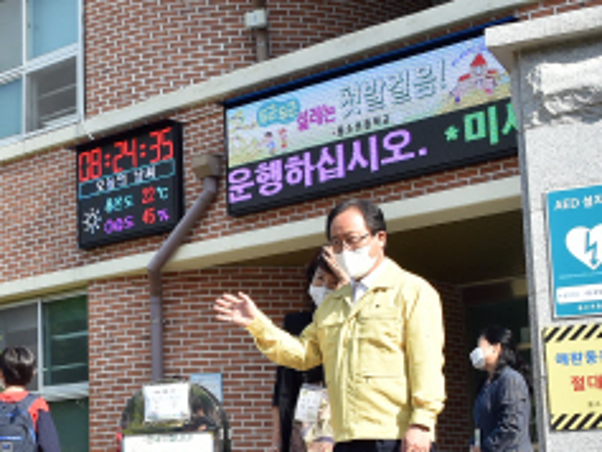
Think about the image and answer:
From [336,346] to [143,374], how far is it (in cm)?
775

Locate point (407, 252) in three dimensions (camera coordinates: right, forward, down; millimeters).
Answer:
(1016, 12703, 265)

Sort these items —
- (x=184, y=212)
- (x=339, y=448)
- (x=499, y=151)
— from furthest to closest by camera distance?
(x=184, y=212), (x=499, y=151), (x=339, y=448)

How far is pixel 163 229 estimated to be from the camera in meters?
13.1

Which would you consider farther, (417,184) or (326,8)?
(326,8)

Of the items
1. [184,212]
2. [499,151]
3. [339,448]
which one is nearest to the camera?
[339,448]

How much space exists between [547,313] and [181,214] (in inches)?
306

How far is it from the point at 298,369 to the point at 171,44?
8.22 m

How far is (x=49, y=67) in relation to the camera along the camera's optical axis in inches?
580

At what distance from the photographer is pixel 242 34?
1367 cm

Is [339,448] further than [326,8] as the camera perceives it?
No

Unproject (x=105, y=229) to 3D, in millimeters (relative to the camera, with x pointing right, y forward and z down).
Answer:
(-2080, 13525, 36)

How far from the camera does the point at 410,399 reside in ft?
18.2

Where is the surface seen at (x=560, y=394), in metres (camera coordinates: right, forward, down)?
(1.06, 5.51, 0.71)

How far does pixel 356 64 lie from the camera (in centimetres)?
1186

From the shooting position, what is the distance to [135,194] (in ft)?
43.7

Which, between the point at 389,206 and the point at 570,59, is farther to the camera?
the point at 389,206

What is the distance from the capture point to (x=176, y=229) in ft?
42.3

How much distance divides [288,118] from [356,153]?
86 cm

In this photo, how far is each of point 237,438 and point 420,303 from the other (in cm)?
738

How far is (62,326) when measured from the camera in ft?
46.9

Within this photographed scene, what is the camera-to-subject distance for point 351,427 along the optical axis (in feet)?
18.2

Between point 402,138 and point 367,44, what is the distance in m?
0.95
